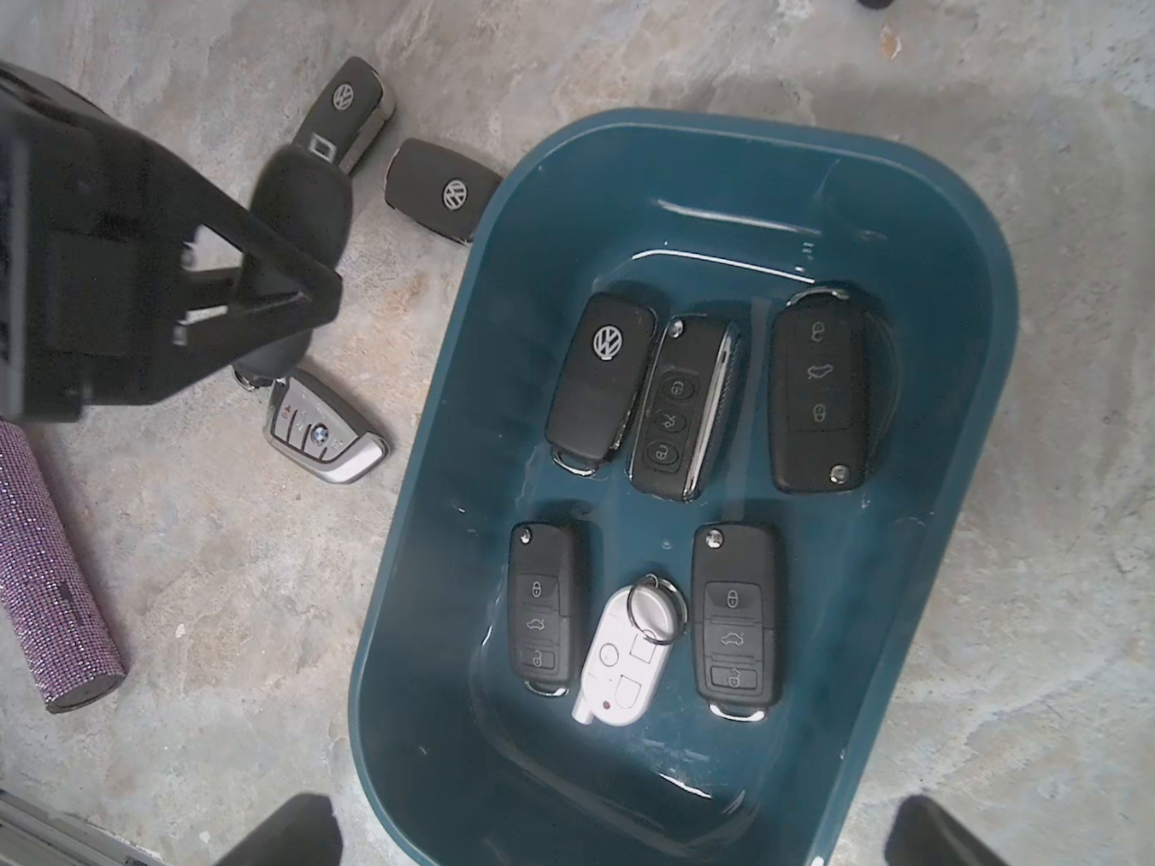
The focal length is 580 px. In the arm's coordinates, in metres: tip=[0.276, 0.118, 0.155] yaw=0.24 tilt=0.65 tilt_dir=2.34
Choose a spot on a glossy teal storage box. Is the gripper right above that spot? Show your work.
Glossy teal storage box: pixel (639, 847)
Going straight down, the gripper lands at: (730, 668)
Error right in the picture ≈ -0.039 m
Error up in the picture ≈ -0.070 m
Picture right, in the arm's axes = (cos(yaw), sin(yaw)) = (cos(0.24), sin(0.24)) = (0.971, 0.238)
Picture up, in the arm's axes = (-sin(yaw), cos(yaw)) = (-0.238, 0.971)
Move = error right × picture right + error up × picture up = -0.039 × (0.971, 0.238) + (-0.070) × (-0.238, 0.971) = (-0.021, -0.077) m
New position = tip + move = (0.276, 0.118) + (-0.021, -0.077) = (0.255, 0.041) m
Length of the move = √((-0.021)² + (-0.077)²) = 0.080 m
Lined up (within 0.02 m)? 0.080 ≥ 0.02, so no
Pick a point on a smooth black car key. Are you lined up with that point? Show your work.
Smooth black car key: pixel (548, 565)
Going straight down, the gripper lands at: (730, 668)
Error right in the picture ≈ -0.074 m
Error up in the picture ≈ 0.034 m
Picture right, in the arm's axes = (cos(yaw), sin(yaw)) = (cos(0.24), sin(0.24)) = (0.971, 0.238)
Picture up, in the arm's axes = (-sin(yaw), cos(yaw)) = (-0.238, 0.971)
Move = error right × picture right + error up × picture up = -0.074 × (0.971, 0.238) + 0.034 × (-0.238, 0.971) = (-0.080, 0.015) m
New position = tip + move = (0.276, 0.118) + (-0.080, 0.015) = (0.196, 0.133) m
Length of the move = √((-0.080)² + 0.015²) = 0.081 m
Lined up (within 0.02 m)? 0.081 ≥ 0.02, so no
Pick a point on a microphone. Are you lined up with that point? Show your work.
Microphone: pixel (75, 665)
Going straight down, the gripper lands at: (730, 668)
Error right in the picture ≈ -0.384 m
Error up in the picture ≈ -0.026 m
Picture right, in the arm's axes = (cos(yaw), sin(yaw)) = (cos(0.24), sin(0.24)) = (0.971, 0.238)
Picture up, in the arm's axes = (-sin(yaw), cos(yaw)) = (-0.238, 0.971)
Move = error right × picture right + error up × picture up = -0.384 × (0.971, 0.238) + (-0.026) × (-0.238, 0.971) = (-0.367, -0.117) m
New position = tip + move = (0.276, 0.118) + (-0.367, -0.117) = (-0.091, 0.001) m
Length of the move = √((-0.367)² + (-0.117)²) = 0.385 m
Lined up (within 0.02 m)? 0.385 ≥ 0.02, so no
